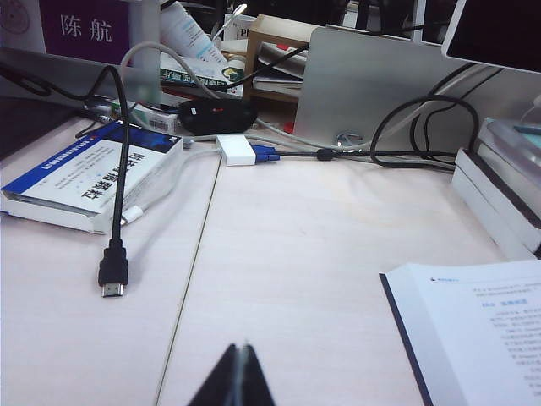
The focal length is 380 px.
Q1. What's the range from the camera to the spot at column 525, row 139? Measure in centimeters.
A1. 43.3

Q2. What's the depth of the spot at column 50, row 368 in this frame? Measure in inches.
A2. 9.1

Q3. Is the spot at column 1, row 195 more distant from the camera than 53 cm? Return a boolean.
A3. False

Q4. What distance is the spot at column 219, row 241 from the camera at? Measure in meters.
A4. 0.357

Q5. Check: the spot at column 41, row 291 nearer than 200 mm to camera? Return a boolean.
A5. False

